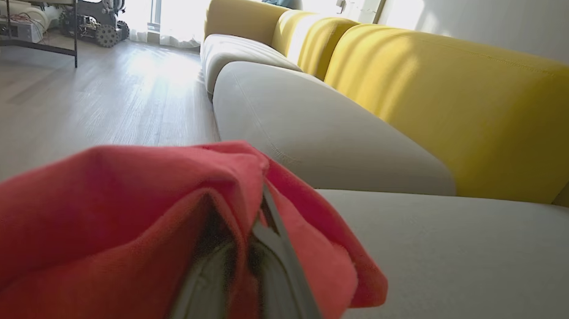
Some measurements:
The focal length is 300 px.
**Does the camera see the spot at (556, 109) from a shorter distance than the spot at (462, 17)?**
Yes

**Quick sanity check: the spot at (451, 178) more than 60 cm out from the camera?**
Yes

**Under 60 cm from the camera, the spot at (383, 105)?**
No

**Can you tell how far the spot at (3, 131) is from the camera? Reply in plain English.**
I'd estimate 106.2 cm.

